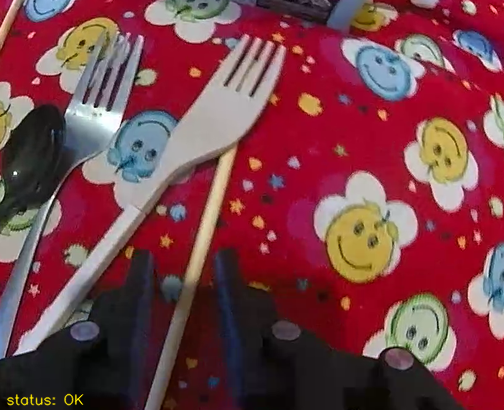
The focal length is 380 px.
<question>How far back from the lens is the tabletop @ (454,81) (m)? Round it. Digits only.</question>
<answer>0.15</answer>
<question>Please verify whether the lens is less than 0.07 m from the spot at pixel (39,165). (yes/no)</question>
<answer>no</answer>
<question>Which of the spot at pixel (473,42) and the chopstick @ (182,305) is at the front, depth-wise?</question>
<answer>chopstick @ (182,305)</answer>
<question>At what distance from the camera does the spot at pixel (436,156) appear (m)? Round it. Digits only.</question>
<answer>0.14</answer>
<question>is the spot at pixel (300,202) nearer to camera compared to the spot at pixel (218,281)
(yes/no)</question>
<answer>no</answer>
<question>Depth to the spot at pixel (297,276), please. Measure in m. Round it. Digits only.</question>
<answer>0.13</answer>
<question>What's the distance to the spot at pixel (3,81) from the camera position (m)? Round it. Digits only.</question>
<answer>0.14</answer>
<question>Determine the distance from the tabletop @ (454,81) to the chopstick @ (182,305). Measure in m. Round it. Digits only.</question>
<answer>0.15</answer>
